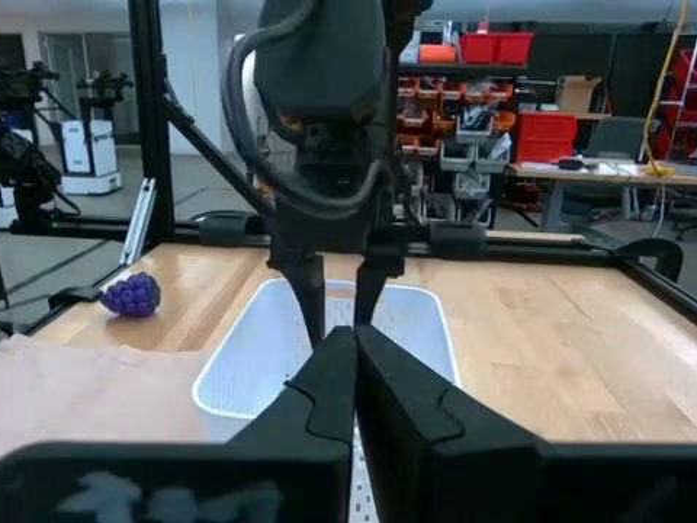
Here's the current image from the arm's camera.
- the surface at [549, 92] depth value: 4.61 meters
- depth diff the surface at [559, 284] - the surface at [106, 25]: -3.90 meters
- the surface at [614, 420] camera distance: 0.42 meters
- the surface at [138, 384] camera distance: 0.42 meters
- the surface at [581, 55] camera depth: 4.63 meters
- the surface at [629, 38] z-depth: 4.57 meters
